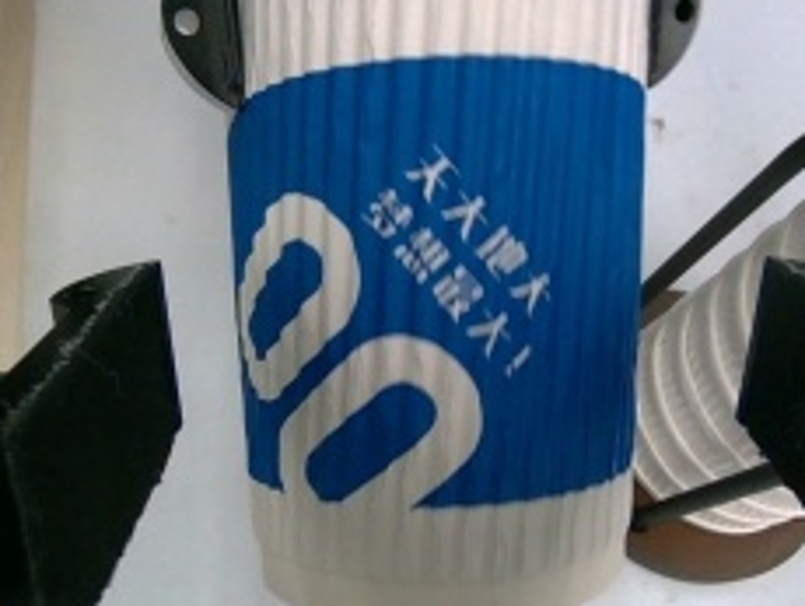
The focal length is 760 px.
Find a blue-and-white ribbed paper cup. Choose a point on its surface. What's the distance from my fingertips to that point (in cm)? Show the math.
Where the fingertips would meet: at (459, 389), depth ≈ 11.2 cm
Blue-and-white ribbed paper cup: at (439, 141), depth ≈ 8.5 cm
Ahead = object depth - fingertip depth = 8.5 - 11.2 = -2.7 cm
Right of the fingertips ≈ -0.4 cm
Down from the fingertips ≈ -2.9 cm
Total distance = √(ahead² + right² + down²) = √((-2.7)² + (-0.4)² + (-2.9)²) = 4.0 cm
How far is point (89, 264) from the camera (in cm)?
24.8
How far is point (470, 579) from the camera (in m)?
0.092
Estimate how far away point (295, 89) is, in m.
0.089
